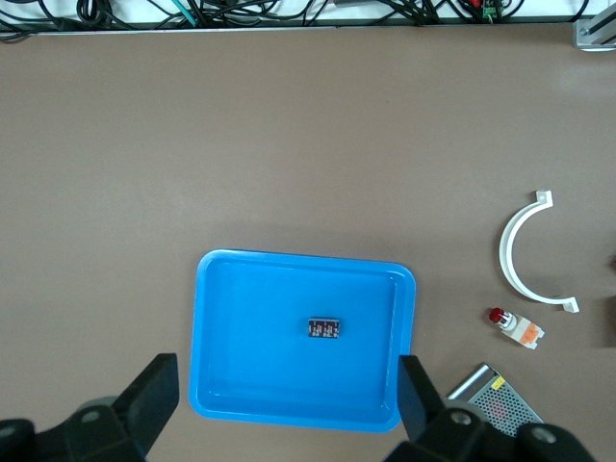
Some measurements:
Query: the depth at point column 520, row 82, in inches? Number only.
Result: 23.3
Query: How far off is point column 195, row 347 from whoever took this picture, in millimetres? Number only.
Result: 568
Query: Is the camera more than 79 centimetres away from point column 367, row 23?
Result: no
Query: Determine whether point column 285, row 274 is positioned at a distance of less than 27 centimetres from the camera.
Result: no
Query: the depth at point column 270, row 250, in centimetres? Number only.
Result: 59.5
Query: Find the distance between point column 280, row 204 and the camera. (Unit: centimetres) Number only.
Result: 59.3
